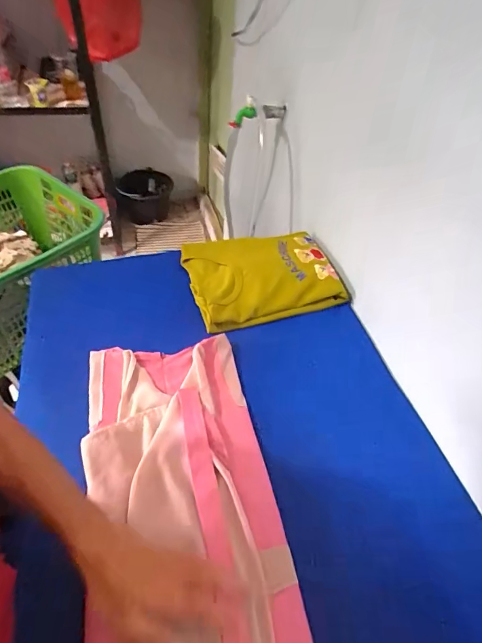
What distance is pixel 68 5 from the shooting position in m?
1.374

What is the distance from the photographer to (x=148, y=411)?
62.6 centimetres

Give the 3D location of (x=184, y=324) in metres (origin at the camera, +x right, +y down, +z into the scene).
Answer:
(-0.137, 0.007, 0.951)

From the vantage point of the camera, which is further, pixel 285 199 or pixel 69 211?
pixel 285 199

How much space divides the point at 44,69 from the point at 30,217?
96.9cm

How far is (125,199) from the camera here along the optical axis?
85.27 inches

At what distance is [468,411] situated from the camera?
0.679 m

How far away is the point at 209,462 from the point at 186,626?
19.3 cm

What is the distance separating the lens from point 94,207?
3.459 feet

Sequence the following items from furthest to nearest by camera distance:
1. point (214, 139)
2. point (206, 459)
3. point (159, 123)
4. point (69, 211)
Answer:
point (214, 139) > point (159, 123) > point (69, 211) > point (206, 459)

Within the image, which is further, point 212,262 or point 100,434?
point 212,262

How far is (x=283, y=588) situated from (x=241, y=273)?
0.540 metres

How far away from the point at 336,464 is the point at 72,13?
68.03 inches

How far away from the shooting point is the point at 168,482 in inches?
20.72

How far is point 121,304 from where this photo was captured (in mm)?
964

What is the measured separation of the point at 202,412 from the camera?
0.614m

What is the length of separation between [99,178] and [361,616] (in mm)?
2093

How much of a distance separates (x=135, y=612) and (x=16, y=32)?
2.154m

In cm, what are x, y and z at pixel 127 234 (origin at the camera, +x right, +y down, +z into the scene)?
(-62.5, -48.2, 215.1)

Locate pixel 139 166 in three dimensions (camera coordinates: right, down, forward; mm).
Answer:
(-642, -982, 2464)

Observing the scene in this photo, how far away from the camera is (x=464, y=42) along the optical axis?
2.668 ft

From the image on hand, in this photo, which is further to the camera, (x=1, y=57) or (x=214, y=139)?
(x=214, y=139)

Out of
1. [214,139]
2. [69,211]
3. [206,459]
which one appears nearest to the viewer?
[206,459]
